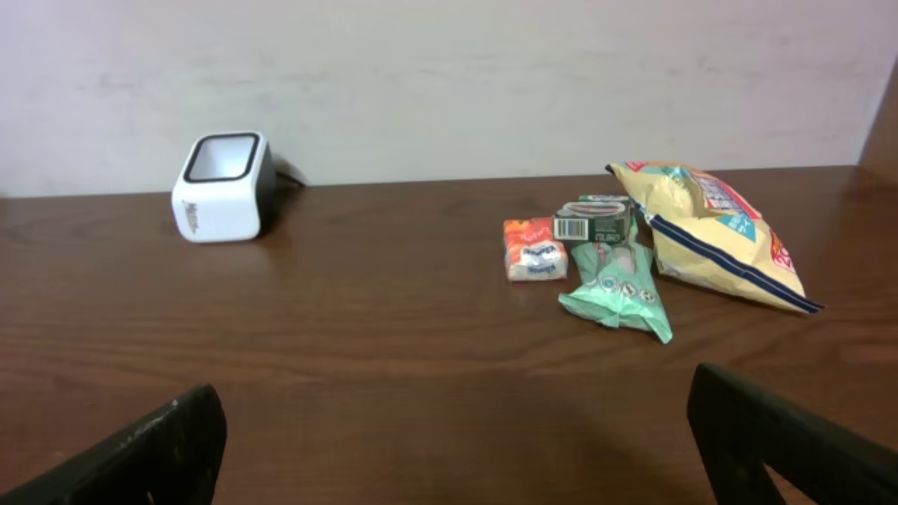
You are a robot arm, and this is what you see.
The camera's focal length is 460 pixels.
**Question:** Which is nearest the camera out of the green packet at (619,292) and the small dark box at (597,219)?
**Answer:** the green packet

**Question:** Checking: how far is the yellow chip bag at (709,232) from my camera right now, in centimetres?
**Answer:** around 35.1 cm

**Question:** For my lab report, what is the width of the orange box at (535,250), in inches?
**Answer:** around 2.0 in

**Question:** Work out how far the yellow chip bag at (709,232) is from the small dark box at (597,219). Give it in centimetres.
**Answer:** around 8.6 cm

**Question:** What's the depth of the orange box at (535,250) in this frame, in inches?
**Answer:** around 16.1 in

